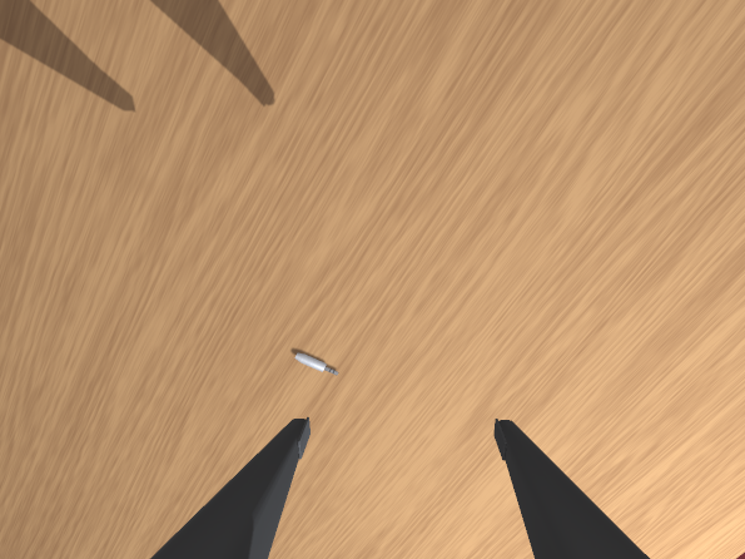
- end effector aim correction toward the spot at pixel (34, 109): left: 26.0 cm / up: 14.4 cm
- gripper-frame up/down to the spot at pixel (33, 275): up: 2.3 cm
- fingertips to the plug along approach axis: 16.8 cm
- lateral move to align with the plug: left: 8.1 cm
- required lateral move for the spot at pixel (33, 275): left
